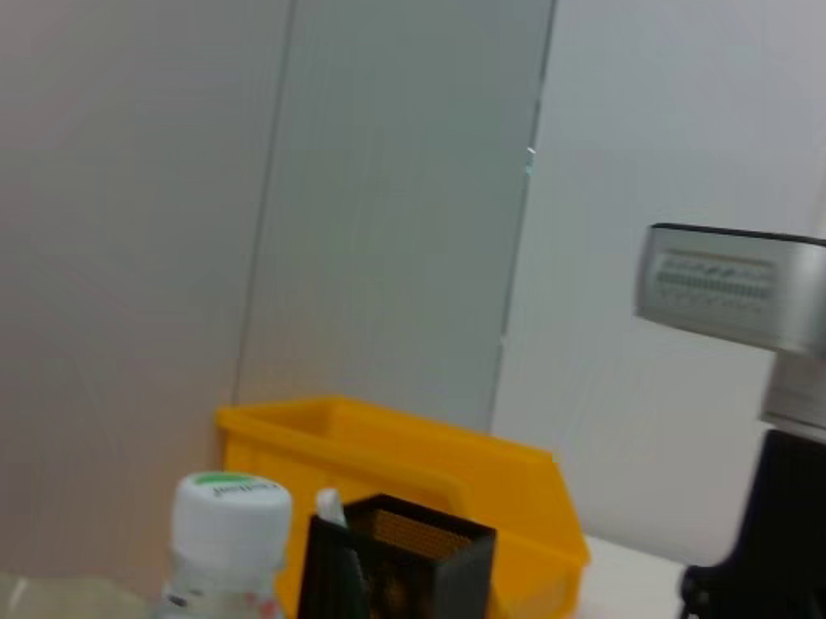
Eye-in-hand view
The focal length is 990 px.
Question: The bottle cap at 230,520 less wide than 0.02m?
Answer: no

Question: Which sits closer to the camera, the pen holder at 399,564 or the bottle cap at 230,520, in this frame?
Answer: the bottle cap

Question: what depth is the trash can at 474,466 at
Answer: 0.702m

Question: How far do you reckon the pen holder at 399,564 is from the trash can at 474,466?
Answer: 0.243m

